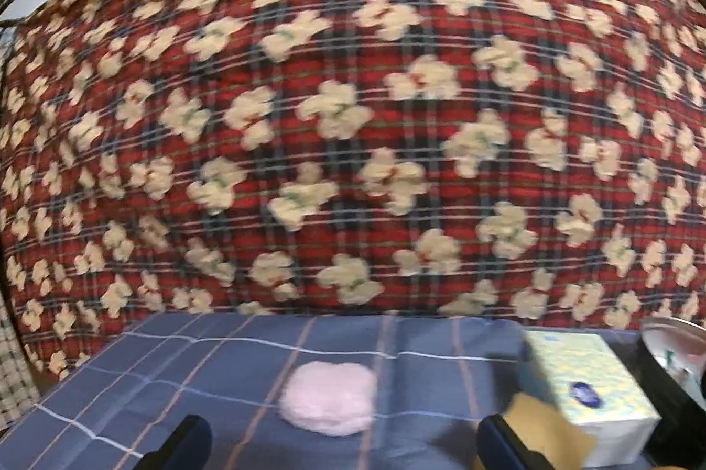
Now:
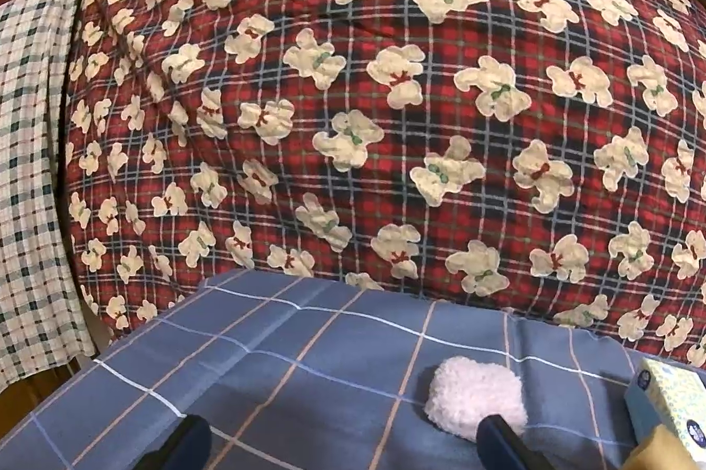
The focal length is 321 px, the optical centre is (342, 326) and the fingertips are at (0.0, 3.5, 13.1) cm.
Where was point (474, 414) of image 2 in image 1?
[316, 409]
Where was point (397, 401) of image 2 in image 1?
[262, 407]
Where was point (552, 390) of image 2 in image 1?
[424, 379]
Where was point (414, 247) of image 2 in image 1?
[288, 270]
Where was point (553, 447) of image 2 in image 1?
[415, 431]
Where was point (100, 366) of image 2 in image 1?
[38, 408]
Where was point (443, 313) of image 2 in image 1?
[320, 326]
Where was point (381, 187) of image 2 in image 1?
[249, 222]
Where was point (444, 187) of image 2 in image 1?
[302, 211]
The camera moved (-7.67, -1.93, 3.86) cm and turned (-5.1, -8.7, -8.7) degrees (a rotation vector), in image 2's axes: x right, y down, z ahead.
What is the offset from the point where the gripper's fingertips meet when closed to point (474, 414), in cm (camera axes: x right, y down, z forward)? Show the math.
In image 1: (316, 409)
Lens distortion: too large to triangulate
Depth: about 18.9 cm
Right of the camera: about 8.5 cm
Down from the camera: about 5.7 cm
Offset = (right, down, depth) - fingertips = (8.5, 5.7, 18.9) - (0.0, 3.5, 13.1) = (8.5, 2.2, 5.8) cm
If I closed now, would that point be between the fingertips? no
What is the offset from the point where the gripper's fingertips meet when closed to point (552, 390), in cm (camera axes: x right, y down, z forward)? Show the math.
In image 1: (424, 379)
Lens distortion: too large to triangulate
Depth: about 24.0 cm
Right of the camera: about 18.9 cm
Down from the camera: about 5.8 cm
Offset = (right, down, depth) - fingertips = (18.9, 5.8, 24.0) - (0.0, 3.5, 13.1) = (18.9, 2.3, 10.9) cm
If I closed now, would that point be between the fingertips? no
